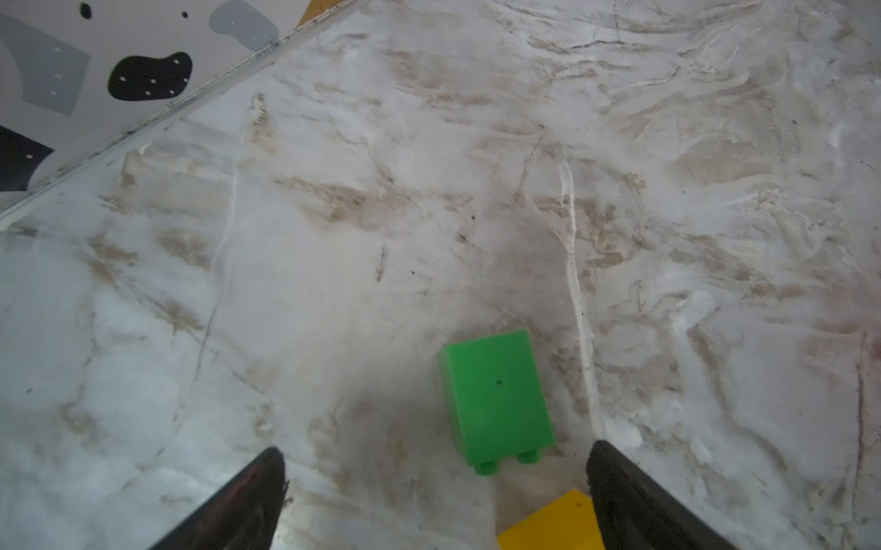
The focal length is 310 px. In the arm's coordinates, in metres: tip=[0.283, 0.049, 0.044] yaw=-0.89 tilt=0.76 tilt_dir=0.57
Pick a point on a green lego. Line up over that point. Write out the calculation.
Green lego: pixel (500, 422)
Spot straight below the gripper: (422, 446)
Gap right in the picture ~ 0.025 m
Gap up in the picture ~ 0.010 m
Picture right, in the arm's axes = (cos(yaw), sin(yaw)) = (cos(-0.89), sin(-0.89)) = (0.629, -0.777)
Picture up, in the arm's axes = (-sin(yaw), cos(yaw)) = (0.777, 0.629)
Move = gap right * picture right + gap up * picture up = 0.025 * (0.629, -0.777) + 0.010 * (0.777, 0.629) = (0.023, -0.013) m
Target = tip + move = (0.283, 0.049) + (0.023, -0.013) = (0.306, 0.036) m
Length of the move = sqrt(0.023**2 + (-0.013)**2) = 0.026 m
Lined up already (within 0.02 m)? 0.026 >= 0.02, so no
